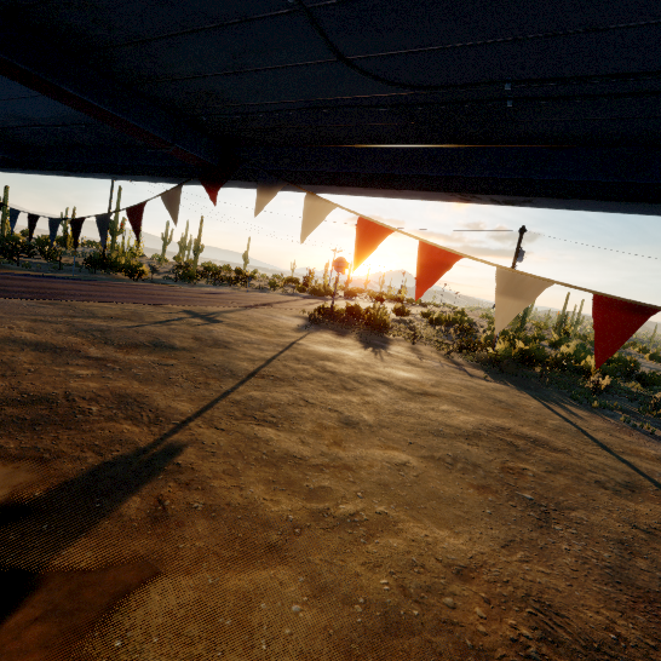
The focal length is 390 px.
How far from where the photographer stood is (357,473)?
707 centimetres

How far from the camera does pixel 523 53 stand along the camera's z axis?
1.55 meters

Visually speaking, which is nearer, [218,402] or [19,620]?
[19,620]

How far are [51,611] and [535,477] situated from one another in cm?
868

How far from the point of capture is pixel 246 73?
206 centimetres

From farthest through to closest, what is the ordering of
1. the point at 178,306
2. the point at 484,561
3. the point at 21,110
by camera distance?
the point at 178,306, the point at 484,561, the point at 21,110

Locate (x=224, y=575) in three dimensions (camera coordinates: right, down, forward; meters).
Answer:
(-1.17, 2.70, 4.21)

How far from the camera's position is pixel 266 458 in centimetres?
698

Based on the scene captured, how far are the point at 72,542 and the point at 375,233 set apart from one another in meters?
4.66

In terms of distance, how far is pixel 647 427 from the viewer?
15.3 meters

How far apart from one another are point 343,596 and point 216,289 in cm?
3466

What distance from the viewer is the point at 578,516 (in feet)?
23.6

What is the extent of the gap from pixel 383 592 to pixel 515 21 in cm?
506

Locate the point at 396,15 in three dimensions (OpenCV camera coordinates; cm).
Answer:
(24, -117, 145)

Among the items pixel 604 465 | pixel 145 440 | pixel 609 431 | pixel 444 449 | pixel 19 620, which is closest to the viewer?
pixel 19 620

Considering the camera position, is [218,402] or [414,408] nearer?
[218,402]

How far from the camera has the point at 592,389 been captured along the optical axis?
21.0m

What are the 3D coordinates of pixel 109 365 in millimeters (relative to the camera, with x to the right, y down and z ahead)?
(-5806, 906, 9948)

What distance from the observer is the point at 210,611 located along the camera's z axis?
3733 millimetres

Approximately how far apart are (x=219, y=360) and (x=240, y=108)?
1066 centimetres

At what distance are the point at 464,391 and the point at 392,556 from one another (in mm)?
11110

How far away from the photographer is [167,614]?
11.7 feet

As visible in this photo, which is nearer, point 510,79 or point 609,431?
point 510,79
